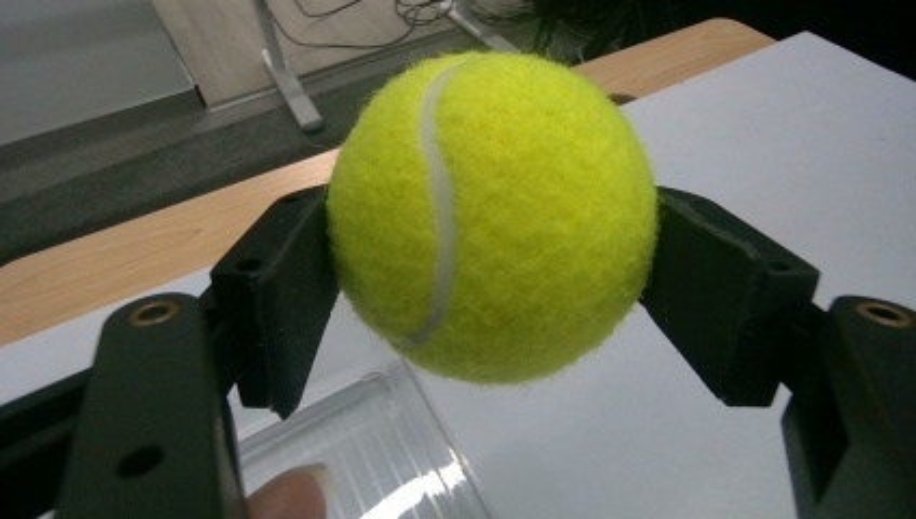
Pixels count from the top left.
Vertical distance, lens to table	25.1cm.
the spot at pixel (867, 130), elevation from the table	0.0cm.
